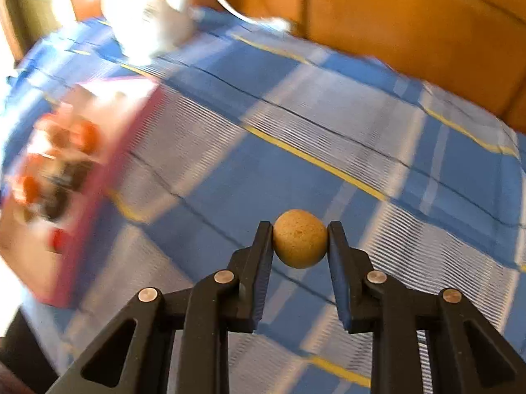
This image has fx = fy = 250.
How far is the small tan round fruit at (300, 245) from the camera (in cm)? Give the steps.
True span: about 2.7 cm
Endpoints: (300, 209), (300, 268)
Span in the image = 268 - 209 = 59 px
Depth = focal length * true span / span in the image = 250 * 2.7 / 59 = 11.4 cm
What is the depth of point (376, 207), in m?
0.233
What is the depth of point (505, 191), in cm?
23.5
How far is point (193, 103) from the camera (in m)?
0.309
